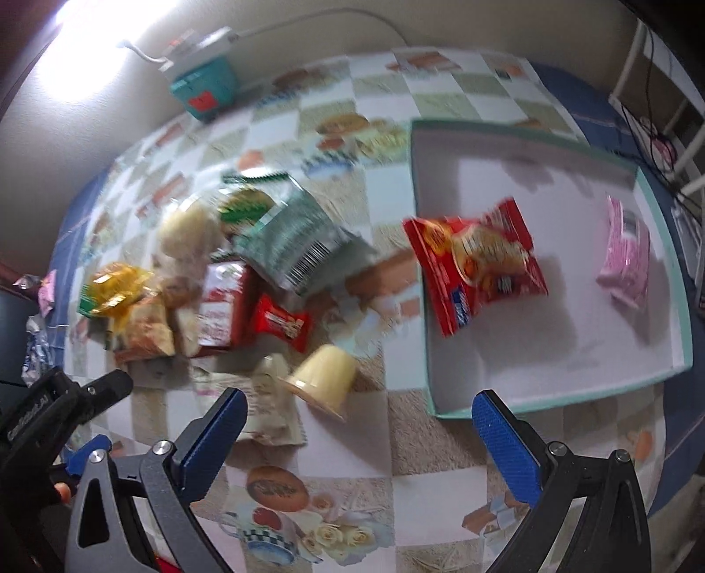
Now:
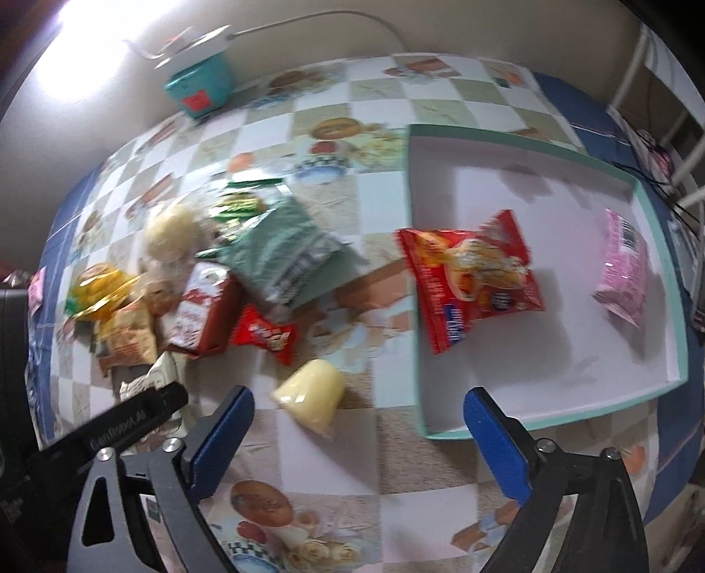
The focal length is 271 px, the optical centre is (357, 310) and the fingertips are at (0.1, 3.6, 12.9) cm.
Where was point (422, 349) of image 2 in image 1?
[430, 333]
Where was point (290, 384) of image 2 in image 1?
[303, 370]
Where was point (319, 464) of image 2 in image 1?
[333, 448]
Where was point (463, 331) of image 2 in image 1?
[470, 315]
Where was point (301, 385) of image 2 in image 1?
[314, 370]
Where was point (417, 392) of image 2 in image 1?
[427, 375]
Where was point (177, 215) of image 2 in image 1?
[190, 212]
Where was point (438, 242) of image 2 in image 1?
[443, 230]
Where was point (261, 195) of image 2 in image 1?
[272, 190]
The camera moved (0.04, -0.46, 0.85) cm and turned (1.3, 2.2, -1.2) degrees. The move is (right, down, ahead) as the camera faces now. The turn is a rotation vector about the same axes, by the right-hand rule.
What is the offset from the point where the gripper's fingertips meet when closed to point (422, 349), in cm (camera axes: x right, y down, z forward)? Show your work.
Match in image 1: (430, 333)
Lens distortion: small
Without the rotation = (430, 333) rotated by (-1.3, -2.2, 1.2) degrees = (419, 340)
Disparity in y = 340 - 349 = -9 px, too small to triangulate
Estimated depth ≈ 15.6 cm
Right of the camera = (x - centre x) × depth / focal length = (422 - 357) × 15.6 / 271 = 3.7 cm
Down from the camera = (y - centre y) × depth / focal length = (349 - 310) × 15.6 / 271 = 2.2 cm
Offset = (right, down, depth) - fingertips = (3.7, 2.2, 15.6) - (0.1, 3.6, 12.9) = (3.6, -1.4, 2.7) cm
Between the fingers? no
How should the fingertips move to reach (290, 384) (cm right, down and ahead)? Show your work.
Match in image 1: (303, 370)
Lens distortion: too large to triangulate
Estimated depth ≈ 14.5 cm
Right of the camera ≈ -3.8 cm
Down from the camera ≈ 4.1 cm
Offset = (right, down, depth) - fingertips = (-3.8, 4.1, 14.5) - (0.1, 3.6, 12.9) = (-3.9, 0.5, 1.6) cm
Between the fingers? maybe
